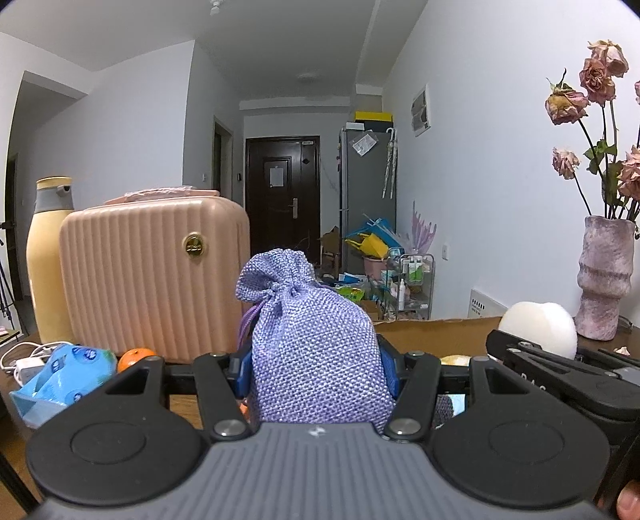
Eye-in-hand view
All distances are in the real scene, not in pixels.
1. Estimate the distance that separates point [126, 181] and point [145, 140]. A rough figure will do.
About 0.4 meters.
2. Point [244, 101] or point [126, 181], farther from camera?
Point [244, 101].
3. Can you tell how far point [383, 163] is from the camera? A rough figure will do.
About 2.8 meters.
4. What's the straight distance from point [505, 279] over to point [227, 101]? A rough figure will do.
About 3.8 meters.
